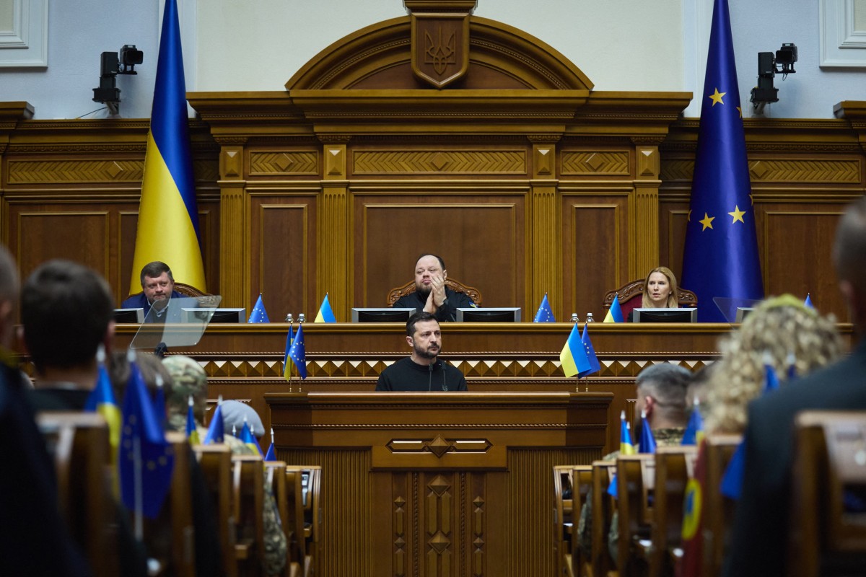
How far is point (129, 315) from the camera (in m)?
14.219
